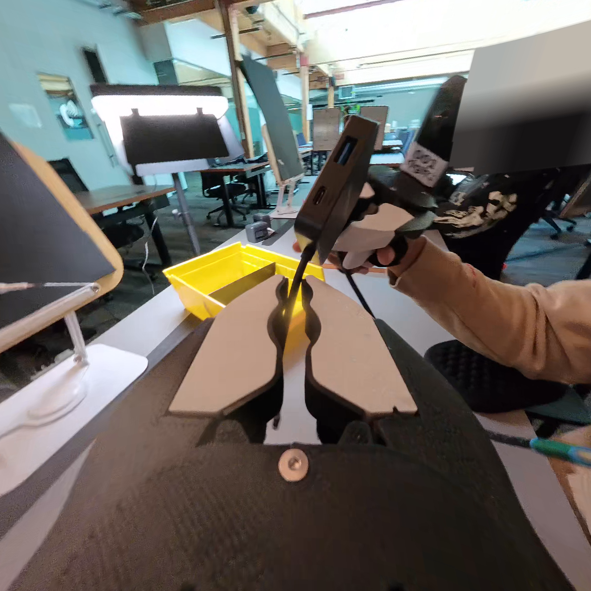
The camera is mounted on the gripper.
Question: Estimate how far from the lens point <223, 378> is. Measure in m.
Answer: 0.072 meters

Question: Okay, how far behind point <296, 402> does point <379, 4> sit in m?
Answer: 3.965 meters

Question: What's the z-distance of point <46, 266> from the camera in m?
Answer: 0.336 meters

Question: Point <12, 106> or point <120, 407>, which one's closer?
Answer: Point <120, 407>

